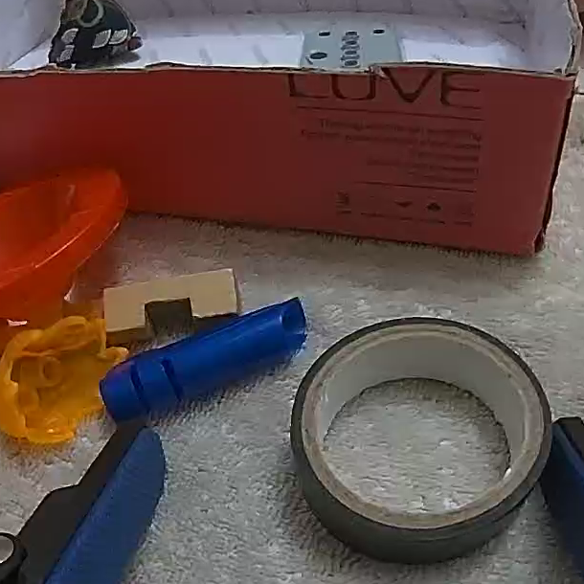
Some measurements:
Any idea how wide the blue cylinder at (194,366) is?
1.3 cm
Quick one: the box at (359,25) or the blue cylinder at (194,366), which is farther out from the camera?
a: the blue cylinder
b: the box
b
the grey tape roll at (465,357) how wide
a: 21.2 cm
b: 10.0 cm
c: 4.7 cm
c
Please determine how far apart the box at (359,25) and the blue cylinder at (194,366) are.
a: 10.5 cm
b: 18.1 cm
c: 31.0 cm
b
